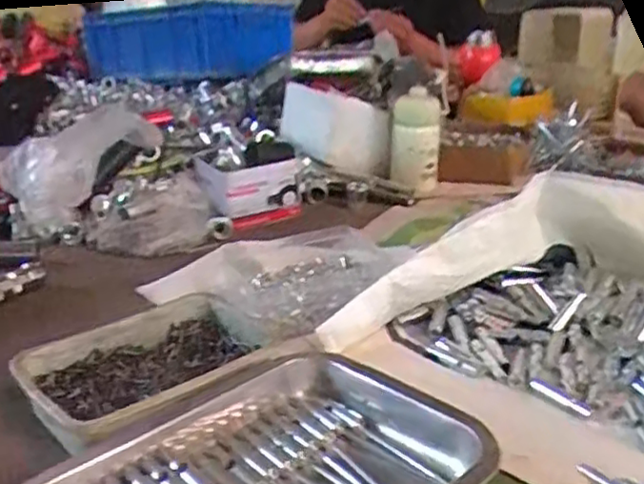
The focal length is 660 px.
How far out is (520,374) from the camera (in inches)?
20.43

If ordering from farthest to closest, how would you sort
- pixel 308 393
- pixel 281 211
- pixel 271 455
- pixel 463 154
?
pixel 463 154
pixel 281 211
pixel 308 393
pixel 271 455

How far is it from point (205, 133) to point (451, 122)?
0.47 metres

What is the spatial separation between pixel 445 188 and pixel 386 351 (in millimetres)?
406

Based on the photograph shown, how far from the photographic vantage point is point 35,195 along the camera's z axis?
2.559 feet

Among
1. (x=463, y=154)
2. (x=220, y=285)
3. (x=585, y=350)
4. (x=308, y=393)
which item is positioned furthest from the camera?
(x=463, y=154)

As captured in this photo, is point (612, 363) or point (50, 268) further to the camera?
point (50, 268)

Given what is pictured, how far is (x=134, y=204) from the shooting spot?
81.9 cm

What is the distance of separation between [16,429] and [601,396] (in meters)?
0.43

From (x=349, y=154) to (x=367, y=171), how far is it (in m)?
0.04

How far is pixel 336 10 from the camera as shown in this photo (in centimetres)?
186.3

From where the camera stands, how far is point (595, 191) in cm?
60.9

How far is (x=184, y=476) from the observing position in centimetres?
39.3

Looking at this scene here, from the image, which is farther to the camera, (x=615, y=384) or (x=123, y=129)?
(x=123, y=129)

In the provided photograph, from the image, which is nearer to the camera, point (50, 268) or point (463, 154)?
point (50, 268)

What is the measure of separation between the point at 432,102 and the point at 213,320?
1.668 feet

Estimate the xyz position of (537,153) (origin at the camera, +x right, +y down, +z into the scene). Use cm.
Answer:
(33.4, -13.7, 102.6)

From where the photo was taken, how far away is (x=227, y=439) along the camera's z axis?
442 millimetres

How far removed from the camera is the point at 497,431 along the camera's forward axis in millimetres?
462

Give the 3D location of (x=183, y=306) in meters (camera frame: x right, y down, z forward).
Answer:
(-0.119, 0.055, 0.568)

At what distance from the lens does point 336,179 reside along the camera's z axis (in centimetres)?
97.0

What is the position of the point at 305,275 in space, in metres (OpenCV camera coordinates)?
(-0.017, 0.034, 0.665)

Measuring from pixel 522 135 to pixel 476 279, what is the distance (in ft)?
1.80
